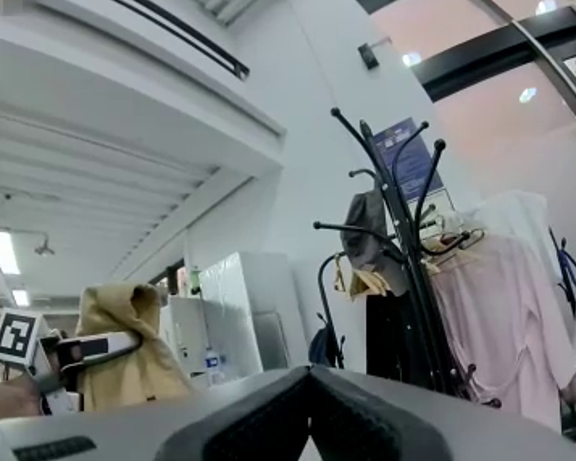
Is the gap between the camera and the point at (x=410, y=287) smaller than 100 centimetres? yes
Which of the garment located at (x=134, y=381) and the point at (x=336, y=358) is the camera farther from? point at (x=336, y=358)
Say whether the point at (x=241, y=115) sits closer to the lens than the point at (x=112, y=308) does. no
